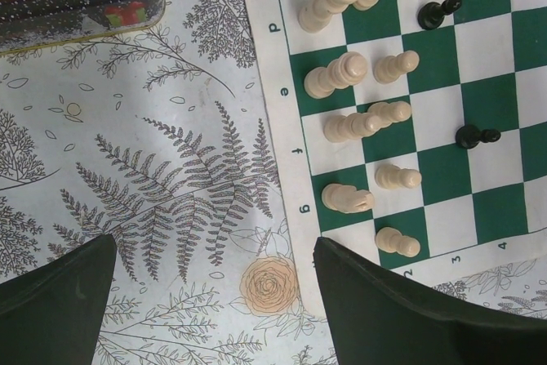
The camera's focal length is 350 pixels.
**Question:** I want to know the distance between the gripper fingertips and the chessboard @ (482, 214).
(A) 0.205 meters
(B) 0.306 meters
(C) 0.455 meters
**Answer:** A

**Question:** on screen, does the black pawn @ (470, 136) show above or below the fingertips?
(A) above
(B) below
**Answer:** A

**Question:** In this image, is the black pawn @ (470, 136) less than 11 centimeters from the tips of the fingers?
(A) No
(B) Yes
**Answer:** A

